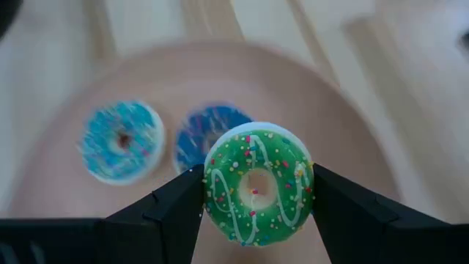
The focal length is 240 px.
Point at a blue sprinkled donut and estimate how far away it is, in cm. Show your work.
Position in the image: (122, 140)
Opposite edges: (80, 143), (164, 143)
Apparent size = 164 − 80 = 84 px
Actual size ≈ 4.3 cm
Distance from the camera = focal length × actual size / apparent size = 240 × 4.3 / 84 = 12.3 cm
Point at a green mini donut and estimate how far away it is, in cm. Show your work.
Position in the image: (259, 156)
Opposite edges: (257, 122), (257, 246)
Apparent size = 246 − 122 = 124 px
Actual size ≈ 4.7 cm
Distance from the camera = focal length × actual size / apparent size = 240 × 4.7 / 124 = 9.1 cm
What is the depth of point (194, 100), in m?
0.132
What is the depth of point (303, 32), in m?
0.144
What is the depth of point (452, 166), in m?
0.115
